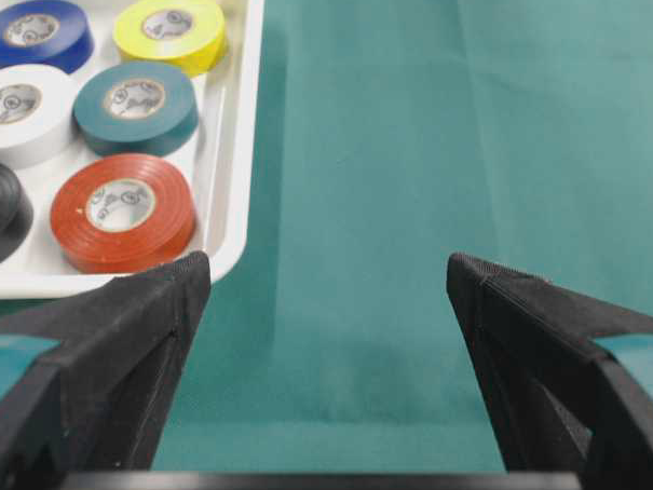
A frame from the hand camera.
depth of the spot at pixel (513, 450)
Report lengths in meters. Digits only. 0.126
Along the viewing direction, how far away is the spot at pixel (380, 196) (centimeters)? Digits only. 39.4
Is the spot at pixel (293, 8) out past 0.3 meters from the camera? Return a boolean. true
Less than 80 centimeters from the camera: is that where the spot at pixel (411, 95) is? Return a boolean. true
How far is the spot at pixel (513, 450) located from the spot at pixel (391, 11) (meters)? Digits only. 0.430
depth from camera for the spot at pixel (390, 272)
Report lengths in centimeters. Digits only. 36.2
